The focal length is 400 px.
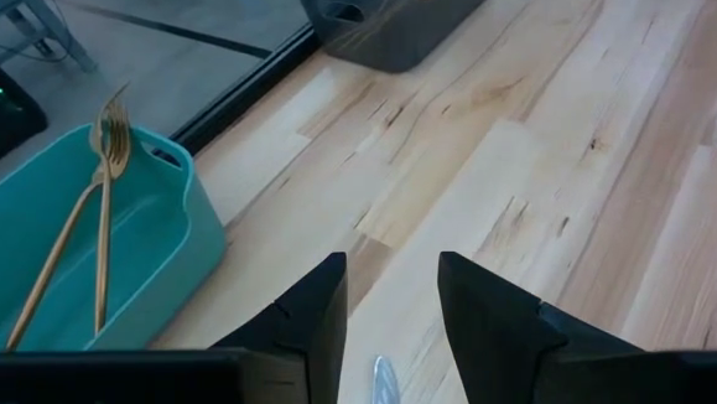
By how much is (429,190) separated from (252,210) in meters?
0.142

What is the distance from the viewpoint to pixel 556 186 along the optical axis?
0.911 feet

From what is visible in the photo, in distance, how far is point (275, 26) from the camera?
231.0 cm

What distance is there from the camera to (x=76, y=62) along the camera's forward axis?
8.455 feet

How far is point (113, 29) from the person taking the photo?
109.94 inches

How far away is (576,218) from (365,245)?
0.139 metres

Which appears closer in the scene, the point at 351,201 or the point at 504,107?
the point at 351,201

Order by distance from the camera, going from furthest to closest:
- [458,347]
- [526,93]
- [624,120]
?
[526,93] → [624,120] → [458,347]

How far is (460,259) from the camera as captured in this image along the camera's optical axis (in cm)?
10.1

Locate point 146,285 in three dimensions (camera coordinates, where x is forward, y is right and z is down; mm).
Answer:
(236, -126, 50)

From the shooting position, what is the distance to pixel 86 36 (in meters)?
2.805

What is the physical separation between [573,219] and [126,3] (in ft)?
12.164

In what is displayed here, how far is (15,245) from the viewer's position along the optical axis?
28.9cm

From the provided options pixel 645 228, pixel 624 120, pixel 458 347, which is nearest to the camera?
pixel 458 347

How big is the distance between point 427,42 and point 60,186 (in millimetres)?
336

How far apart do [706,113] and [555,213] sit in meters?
0.144

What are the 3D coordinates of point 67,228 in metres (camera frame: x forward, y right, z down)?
(0.275, -0.202, 0.019)

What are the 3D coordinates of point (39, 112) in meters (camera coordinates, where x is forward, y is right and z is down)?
(2.185, -1.768, -0.497)

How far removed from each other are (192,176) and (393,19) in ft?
0.734

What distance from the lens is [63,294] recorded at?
0.302 meters

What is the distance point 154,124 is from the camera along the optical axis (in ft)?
6.455

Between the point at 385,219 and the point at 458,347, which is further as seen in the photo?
the point at 385,219

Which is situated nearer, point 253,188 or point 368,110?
point 253,188
